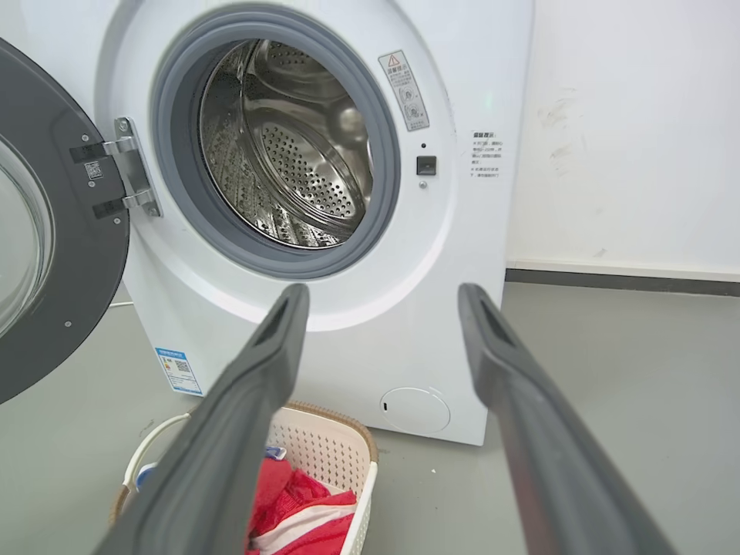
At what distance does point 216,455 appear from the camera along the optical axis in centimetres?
6.7

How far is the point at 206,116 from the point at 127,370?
665 millimetres

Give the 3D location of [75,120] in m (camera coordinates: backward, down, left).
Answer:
(-0.461, -0.193, 0.361)

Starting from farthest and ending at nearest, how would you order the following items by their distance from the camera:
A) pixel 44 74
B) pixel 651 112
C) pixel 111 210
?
pixel 651 112 → pixel 111 210 → pixel 44 74

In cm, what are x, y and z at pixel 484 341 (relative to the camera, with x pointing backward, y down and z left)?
(-8.7, 1.5, -2.6)

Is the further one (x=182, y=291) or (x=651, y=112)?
(x=651, y=112)

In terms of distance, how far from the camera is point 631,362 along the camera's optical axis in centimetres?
79.3

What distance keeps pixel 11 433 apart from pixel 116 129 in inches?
27.08

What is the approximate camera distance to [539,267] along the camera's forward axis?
3.445 feet

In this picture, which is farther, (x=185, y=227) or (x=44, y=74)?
(x=185, y=227)

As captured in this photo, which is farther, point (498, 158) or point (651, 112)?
point (651, 112)

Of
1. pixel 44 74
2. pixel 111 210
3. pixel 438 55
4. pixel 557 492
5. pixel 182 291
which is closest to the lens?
pixel 557 492

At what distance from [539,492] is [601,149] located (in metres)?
1.020

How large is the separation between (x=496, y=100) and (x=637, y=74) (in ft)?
2.190

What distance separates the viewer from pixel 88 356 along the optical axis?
3.159ft

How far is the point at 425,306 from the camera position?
50.8 centimetres

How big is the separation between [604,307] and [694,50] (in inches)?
23.29

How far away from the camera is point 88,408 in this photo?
2.642 ft

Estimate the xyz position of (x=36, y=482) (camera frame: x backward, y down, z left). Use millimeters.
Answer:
(-656, 361, 588)

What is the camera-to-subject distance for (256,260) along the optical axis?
57.7cm

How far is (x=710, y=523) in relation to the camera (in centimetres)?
51.1

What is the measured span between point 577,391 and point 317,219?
66.9cm

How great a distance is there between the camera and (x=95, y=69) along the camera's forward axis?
47.1 centimetres
